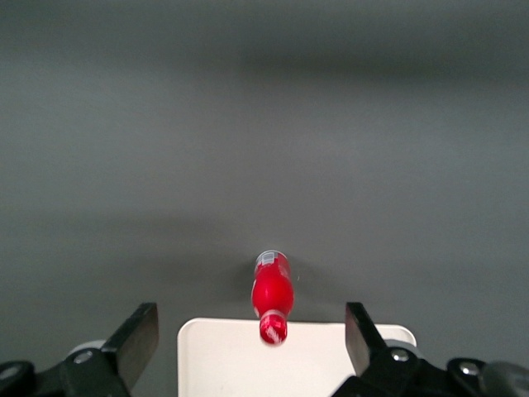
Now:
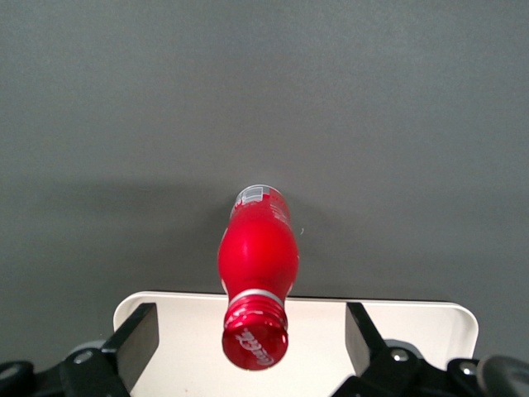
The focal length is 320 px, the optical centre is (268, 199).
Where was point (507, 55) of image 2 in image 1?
[414, 172]
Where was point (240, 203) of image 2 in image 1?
[261, 264]
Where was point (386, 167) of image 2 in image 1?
[348, 238]
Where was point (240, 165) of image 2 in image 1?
[259, 238]
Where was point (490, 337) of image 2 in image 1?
[428, 349]
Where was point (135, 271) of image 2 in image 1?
[192, 305]
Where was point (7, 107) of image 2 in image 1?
[125, 207]
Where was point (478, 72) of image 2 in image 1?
[398, 182]
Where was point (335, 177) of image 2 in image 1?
[317, 244]
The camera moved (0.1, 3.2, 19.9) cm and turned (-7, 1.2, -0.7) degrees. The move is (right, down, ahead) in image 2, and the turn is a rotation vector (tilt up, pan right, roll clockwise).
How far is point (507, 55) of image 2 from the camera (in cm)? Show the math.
In image 1: (414, 172)
Lens distortion: small
Corrected for the turn = (414, 172) rotated by (7, -1.2, 0.7) degrees = (409, 134)
Disparity in x = 409 − 507 = -98 px
Pixels from centre = 409 − 268 = 141 px
Depth = (focal length × move right − pixels from centre × move ahead) / disparity = (320 × 0.1 − 141 × 19.9) / (-98) = (32 − 2805.9) / (-98) = -2773.9 / (-98) = 28.3 cm
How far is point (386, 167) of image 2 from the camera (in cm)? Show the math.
In image 1: (348, 238)
Lens distortion: small
Corrected for the turn = (348, 238) rotated by (7, -1.2, 0.7) degrees = (340, 200)
Disparity in x = 340 − 386 = -46 px
Pixels from centre = 340 − 268 = 72 px
Depth = (focal length × move right − pixels from centre × move ahead) / disparity = (320 × 0.1 − 72 × 19.9) / (-46) = (32 − 1432.8) / (-46) = -1400.8 / (-46) = 30.5 cm
